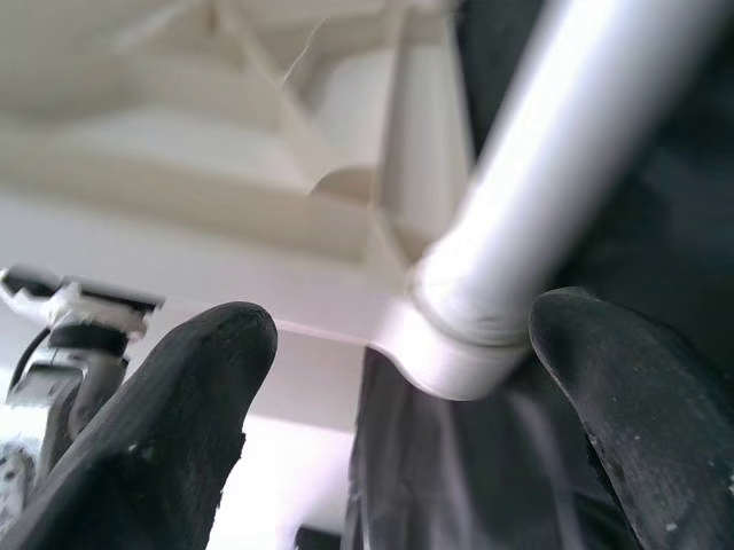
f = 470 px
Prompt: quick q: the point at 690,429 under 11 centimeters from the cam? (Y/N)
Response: Y.

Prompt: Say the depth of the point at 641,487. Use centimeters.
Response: 6.7 centimeters.

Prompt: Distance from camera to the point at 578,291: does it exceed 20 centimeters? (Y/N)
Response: N.

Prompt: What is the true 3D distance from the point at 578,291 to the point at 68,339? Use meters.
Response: 0.305 meters.

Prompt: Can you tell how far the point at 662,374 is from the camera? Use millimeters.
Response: 72 millimeters.

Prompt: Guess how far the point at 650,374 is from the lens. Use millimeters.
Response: 74 millimeters.

